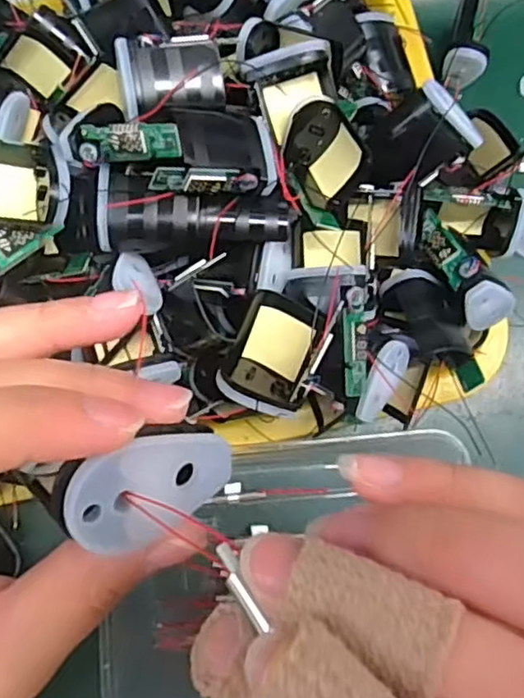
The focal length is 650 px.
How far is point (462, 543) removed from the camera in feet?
0.338

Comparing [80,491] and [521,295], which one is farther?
[521,295]

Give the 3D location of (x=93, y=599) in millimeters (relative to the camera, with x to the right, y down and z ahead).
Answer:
(-35, 51, 139)

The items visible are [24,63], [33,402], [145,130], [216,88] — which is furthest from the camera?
[24,63]

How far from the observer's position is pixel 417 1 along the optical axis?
1.227 ft

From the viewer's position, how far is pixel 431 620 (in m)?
0.097

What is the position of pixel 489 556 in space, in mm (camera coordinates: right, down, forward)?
(34, 31, 101)

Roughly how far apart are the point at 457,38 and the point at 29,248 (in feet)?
0.840

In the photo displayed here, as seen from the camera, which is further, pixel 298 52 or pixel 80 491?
pixel 298 52

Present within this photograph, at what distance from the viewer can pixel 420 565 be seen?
0.105 metres

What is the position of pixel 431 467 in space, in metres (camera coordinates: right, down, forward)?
(0.033, 0.022, 0.128)

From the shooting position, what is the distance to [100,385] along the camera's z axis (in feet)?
0.435

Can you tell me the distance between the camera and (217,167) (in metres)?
0.247

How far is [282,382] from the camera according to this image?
0.873 ft

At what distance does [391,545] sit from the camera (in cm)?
10.8

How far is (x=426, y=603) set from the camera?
99 mm

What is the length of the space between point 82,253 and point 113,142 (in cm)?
5.7

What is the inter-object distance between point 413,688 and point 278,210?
20.3 cm

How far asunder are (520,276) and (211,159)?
20.5cm

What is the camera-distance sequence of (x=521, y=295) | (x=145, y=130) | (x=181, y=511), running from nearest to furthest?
1. (x=181, y=511)
2. (x=145, y=130)
3. (x=521, y=295)

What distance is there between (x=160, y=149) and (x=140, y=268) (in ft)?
0.176

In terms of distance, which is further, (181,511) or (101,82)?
(101,82)
